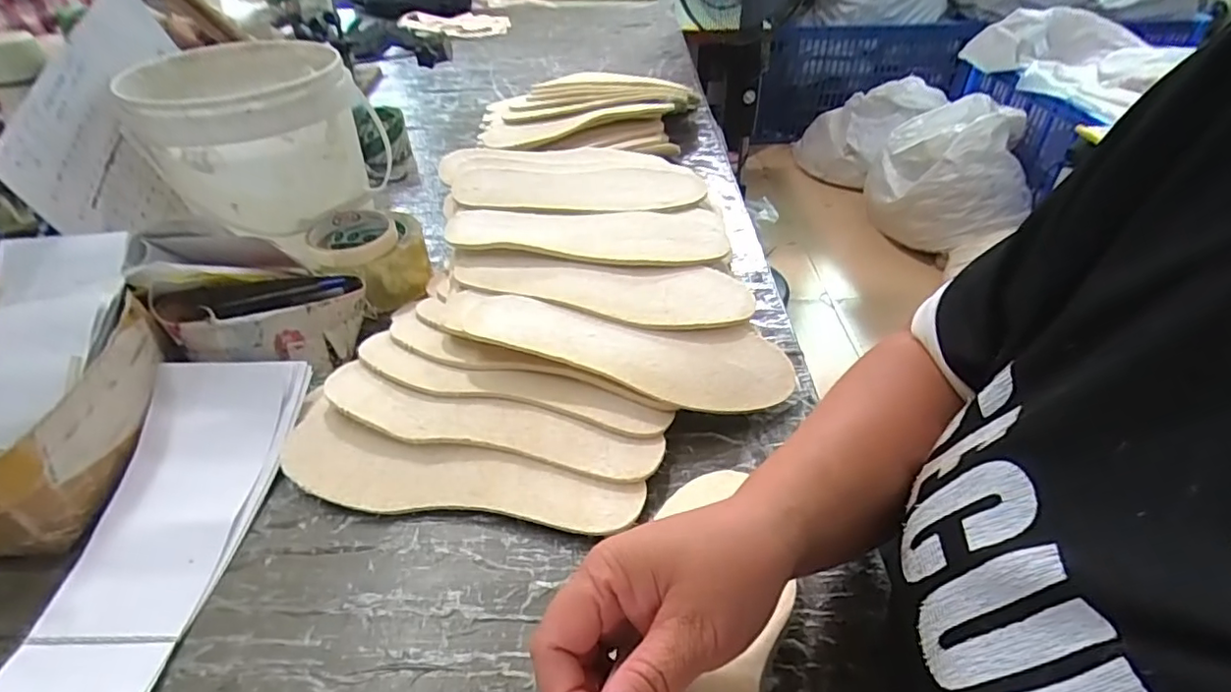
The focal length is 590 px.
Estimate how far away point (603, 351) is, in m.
0.476
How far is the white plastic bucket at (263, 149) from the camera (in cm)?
62.2
